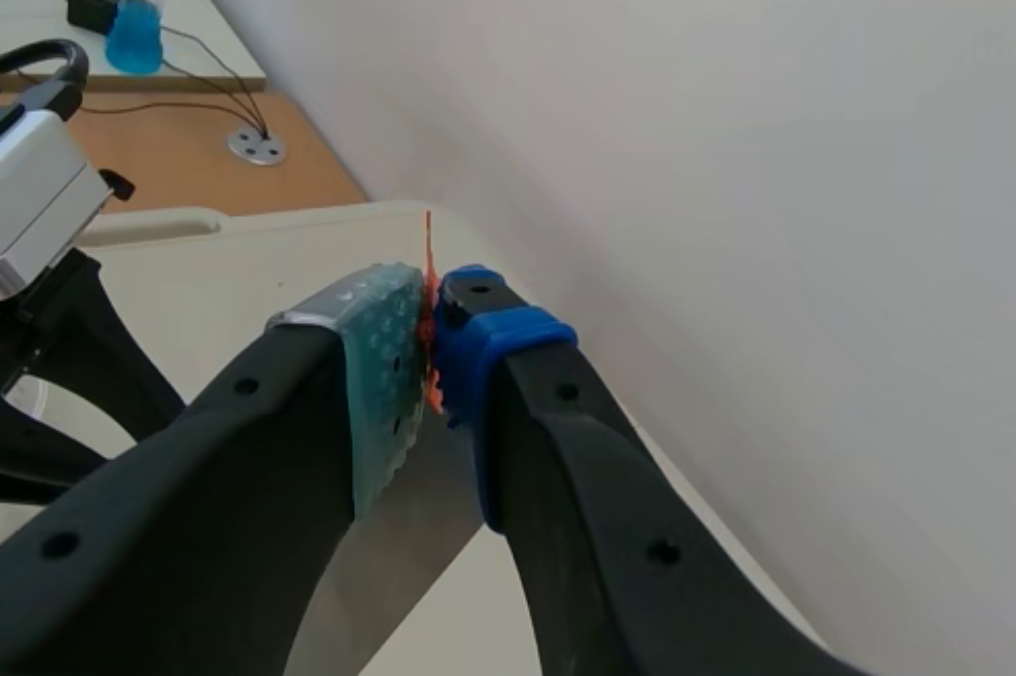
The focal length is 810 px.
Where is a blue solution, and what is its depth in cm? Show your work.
Location: (132, 46)
Endpoints: (108, 36), (159, 36)
Size in the image = 159 - 108 = 51 px
Real size: about 6.2 cm
Depth = focal length * real size / size in the image = 810 * 6.2 / 51 = 98.5 cm
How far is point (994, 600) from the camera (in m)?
0.578
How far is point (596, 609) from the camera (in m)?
0.064
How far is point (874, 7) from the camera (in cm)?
57.4
